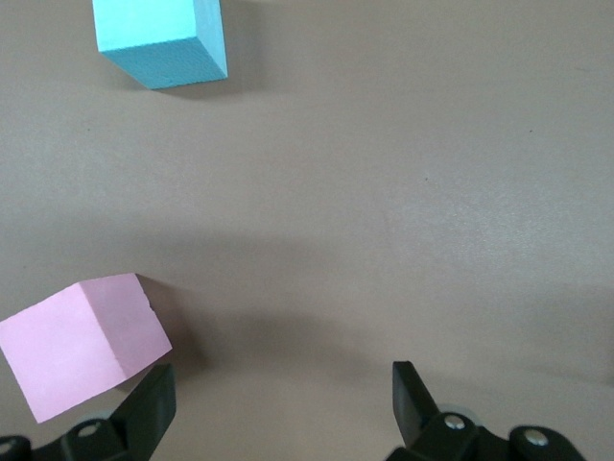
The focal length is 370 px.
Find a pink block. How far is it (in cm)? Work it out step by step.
Pixel: (75, 345)
Opposite edges: (58, 293), (106, 389)
Size in pixels = √((106 - 58)² + (389 - 293)²) = 107 px
True size ≈ 6.1 cm
Distance = focal length × true size / size in pixels = 370 × 6.1 / 107 = 21.1 cm
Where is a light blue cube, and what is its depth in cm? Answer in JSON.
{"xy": [165, 42], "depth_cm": 20.8}
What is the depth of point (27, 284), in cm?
27.3
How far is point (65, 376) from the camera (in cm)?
20.7
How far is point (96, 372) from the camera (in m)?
0.21
